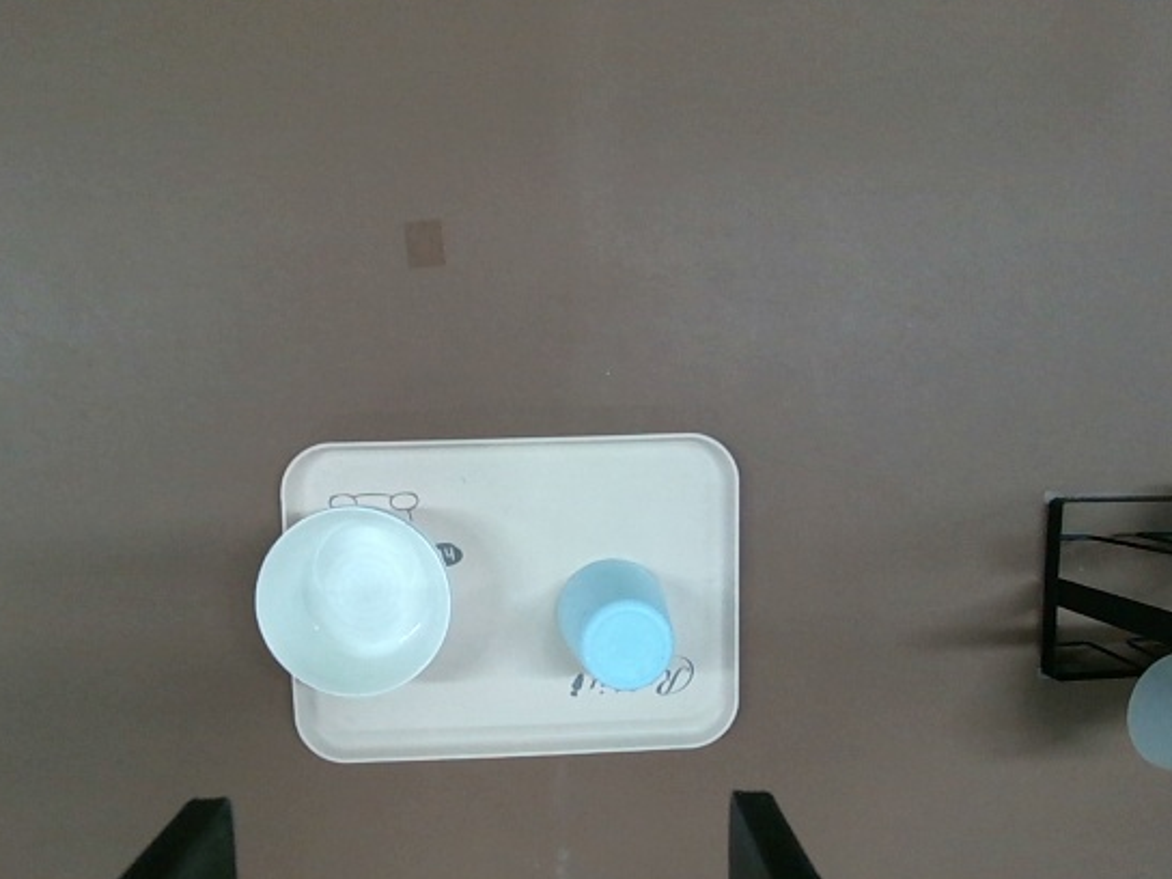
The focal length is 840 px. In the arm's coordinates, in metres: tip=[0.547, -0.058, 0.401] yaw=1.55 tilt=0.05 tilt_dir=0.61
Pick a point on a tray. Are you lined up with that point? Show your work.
Tray: at (520, 511)
Going straight down, the gripper lands at: (507, 509)
Offset right in the picture: about 0.009 m
Offset up in the picture: about -0.002 m
Picture right, in the arm's axes = (cos(yaw), sin(yaw)) = (cos(1.55), sin(1.55)) = (0.021, 1.000)
Picture up, in the arm's axes = (-sin(yaw), cos(yaw)) = (-1.000, 0.021)
Move = offset right * picture right + offset up * picture up = 0.009 * (0.021, 1.000) + (-0.002) * (-1.000, 0.021) = (0.002, 0.009) m
Target = tip + move = (0.547, -0.058) + (0.002, 0.009) = (0.549, -0.049) m
Distance to move = sqrt(0.002^2 + 0.009^2) = 0.009 m
Lined up (within 0.02 m)? 0.009 < 0.02, so yes
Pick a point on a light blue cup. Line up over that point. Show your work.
Light blue cup: at (610, 608)
Going straight down, the gripper lands at: (507, 509)
Offset right in the picture: about 0.060 m
Offset up in the picture: about -0.046 m
Picture right, in the arm's axes = (cos(yaw), sin(yaw)) = (cos(1.55), sin(1.55)) = (0.021, 1.000)
Picture up, in the arm's axes = (-sin(yaw), cos(yaw)) = (-1.000, 0.021)
Move = offset right * picture right + offset up * picture up = 0.060 * (0.021, 1.000) + (-0.046) * (-1.000, 0.021) = (0.047, 0.059) m
Target = tip + move = (0.547, -0.058) + (0.047, 0.059) = (0.594, 0.001) m
Distance to move = sqrt(0.047^2 + 0.059^2) = 0.075 m
Lined up already (within 0.02 m)? 0.075 >= 0.02, so no
